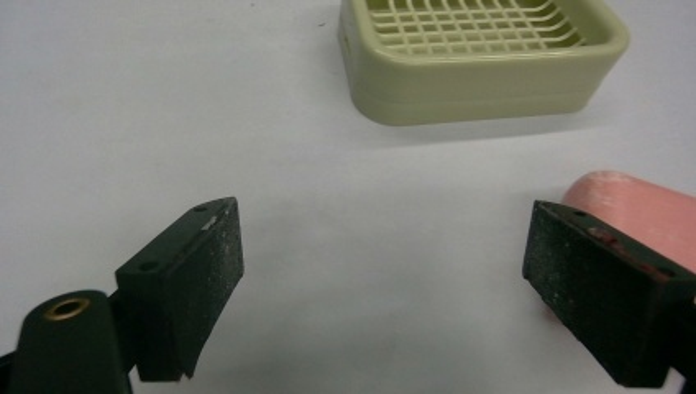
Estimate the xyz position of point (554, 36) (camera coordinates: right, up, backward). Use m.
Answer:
(0.105, 0.082, -0.181)

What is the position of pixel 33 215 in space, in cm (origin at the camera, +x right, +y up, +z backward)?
(-11.8, -0.7, -13.3)

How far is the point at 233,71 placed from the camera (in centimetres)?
17.7

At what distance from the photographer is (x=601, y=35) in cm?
16.1

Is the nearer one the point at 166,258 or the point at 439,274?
the point at 166,258

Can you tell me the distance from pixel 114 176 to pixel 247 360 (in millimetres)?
92

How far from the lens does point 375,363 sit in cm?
11.3

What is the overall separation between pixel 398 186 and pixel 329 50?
90 millimetres

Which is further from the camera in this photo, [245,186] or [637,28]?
[637,28]

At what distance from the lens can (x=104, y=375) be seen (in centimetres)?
4.7

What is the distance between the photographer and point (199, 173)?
0.15 m

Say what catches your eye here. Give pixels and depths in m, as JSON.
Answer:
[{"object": "soap bar", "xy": [634, 215], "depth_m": 0.112}, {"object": "dish", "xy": [480, 56], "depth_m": 0.143}]

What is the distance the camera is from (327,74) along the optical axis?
0.18 metres

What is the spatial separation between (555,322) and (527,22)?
0.491 ft

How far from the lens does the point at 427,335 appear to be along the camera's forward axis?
118mm

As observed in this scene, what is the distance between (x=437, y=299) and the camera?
0.12 m

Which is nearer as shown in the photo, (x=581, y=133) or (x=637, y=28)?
(x=581, y=133)

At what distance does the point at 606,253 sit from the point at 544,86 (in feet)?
0.37
